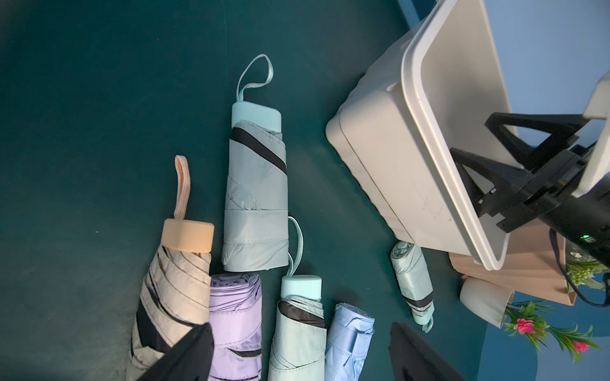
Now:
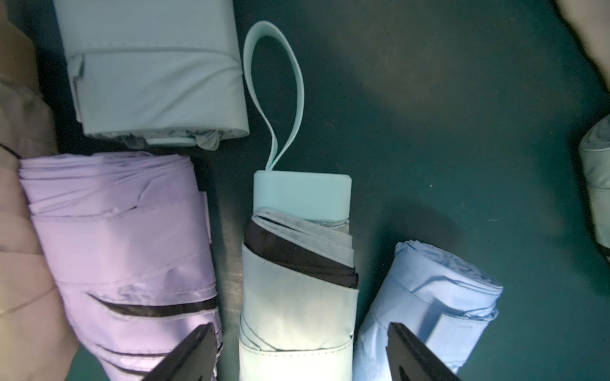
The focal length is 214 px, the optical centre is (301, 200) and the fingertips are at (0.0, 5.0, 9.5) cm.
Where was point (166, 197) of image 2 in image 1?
[259, 296]
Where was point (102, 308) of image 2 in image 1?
[233, 355]
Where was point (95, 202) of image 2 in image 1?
[246, 303]
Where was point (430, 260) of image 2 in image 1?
[350, 311]
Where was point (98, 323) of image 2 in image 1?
[229, 364]
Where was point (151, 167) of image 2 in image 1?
[255, 283]
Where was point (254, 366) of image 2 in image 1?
[285, 379]
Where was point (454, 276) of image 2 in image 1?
[359, 316]
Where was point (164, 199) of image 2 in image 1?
[258, 297]
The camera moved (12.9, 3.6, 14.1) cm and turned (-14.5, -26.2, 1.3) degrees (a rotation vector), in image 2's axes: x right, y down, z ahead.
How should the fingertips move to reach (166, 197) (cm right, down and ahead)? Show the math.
In image 1: (259, 296)
Lens distortion: small
Without the rotation = (259, 296) rotated by (14.5, 26.2, -1.3) degrees = (360, 237)
Parallax in x = 360 - 166 = 194 px
Pixels from centre = 360 - 301 = 59 px
Depth = (focal length * move right - pixels from centre * move ahead) / parallax = (214 * 12.9 - 59 * 14.1) / 194 = (2760.6 - 831.9) / 194 = 1928.7 / 194 = 9.9 cm
Right of the camera = (x - centre x) * depth / focal length = (166 - 301) * 9.9 / 214 = -6.2 cm
Down from the camera = (y - centre y) * depth / focal length = (197 - 200) * 9.9 / 214 = -0.1 cm
From the fingertips = (right, down, depth) - fingertips = (-6.2, -0.1, 9.9) - (0.0, 5.0, 9.5) = (-6.2, -5.1, 0.4) cm
If I closed now, would that point be between the fingertips? no
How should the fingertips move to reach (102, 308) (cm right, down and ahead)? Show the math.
In image 1: (233, 355)
Lens distortion: small
Without the rotation = (233, 355) rotated by (14.5, 26.2, -1.3) degrees = (338, 281)
Parallax in x = 338 - 102 = 236 px
Pixels from centre = 338 - 301 = 37 px
Depth = (focal length * move right - pixels from centre * move ahead) / parallax = (214 * 12.9 - 37 * 14.1) / 236 = (2760.6 - 521.7) / 236 = 2238.9 / 236 = 9.5 cm
Right of the camera ≈ -8.9 cm
Down from the camera ≈ 4.5 cm
From the fingertips = (right, down, depth) - fingertips = (-8.9, 4.5, 9.5) - (0.0, 5.0, 9.5) = (-8.9, -0.5, 0.0) cm
If I closed now, would that point be between the fingertips? no
